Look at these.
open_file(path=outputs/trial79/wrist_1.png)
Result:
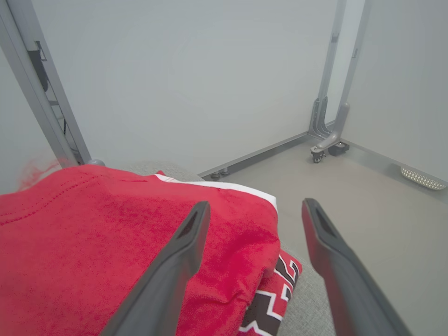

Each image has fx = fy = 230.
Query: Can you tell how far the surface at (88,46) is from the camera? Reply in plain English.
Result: Depth: 536 mm.
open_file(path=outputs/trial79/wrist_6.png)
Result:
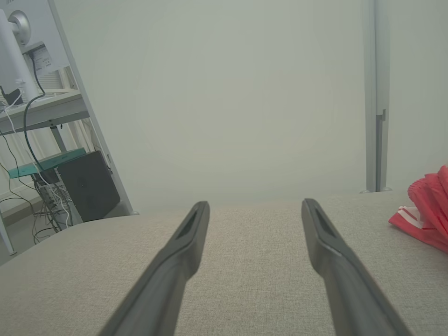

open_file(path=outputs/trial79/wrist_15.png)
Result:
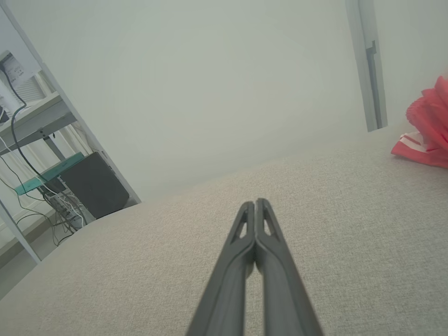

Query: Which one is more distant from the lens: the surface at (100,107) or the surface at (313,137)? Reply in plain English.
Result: The more distant is the surface at (100,107).
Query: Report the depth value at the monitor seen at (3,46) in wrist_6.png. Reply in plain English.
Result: It's roughly 1019 mm from the lens.
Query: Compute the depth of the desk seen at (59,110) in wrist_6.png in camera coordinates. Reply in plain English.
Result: Roughly 1042 mm.
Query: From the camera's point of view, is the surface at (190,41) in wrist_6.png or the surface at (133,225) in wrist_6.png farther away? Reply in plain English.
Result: It's the surface at (190,41) in wrist_6.png.
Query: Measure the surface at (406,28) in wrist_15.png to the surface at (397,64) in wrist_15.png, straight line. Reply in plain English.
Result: About 90 mm apart.
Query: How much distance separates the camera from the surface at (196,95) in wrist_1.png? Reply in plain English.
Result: It's 710 mm away.
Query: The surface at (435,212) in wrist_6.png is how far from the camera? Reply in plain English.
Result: Roughly 260 mm from the viewpoint.
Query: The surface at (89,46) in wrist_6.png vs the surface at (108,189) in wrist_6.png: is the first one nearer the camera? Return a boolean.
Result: True
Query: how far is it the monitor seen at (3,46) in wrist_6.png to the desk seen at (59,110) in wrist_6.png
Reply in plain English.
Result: approx 323 mm
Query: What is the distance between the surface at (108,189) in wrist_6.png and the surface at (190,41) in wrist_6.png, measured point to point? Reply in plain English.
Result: approx 1505 mm
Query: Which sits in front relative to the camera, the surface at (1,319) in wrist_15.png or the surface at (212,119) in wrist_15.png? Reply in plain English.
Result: Should be the surface at (1,319) in wrist_15.png.
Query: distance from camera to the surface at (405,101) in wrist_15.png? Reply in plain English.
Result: Estimated at 654 mm.
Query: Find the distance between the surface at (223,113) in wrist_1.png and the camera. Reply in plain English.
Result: That's 786 mm.
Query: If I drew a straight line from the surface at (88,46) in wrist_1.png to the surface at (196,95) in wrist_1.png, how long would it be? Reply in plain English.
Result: ~272 mm
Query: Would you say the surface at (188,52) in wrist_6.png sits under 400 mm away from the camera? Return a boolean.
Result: False
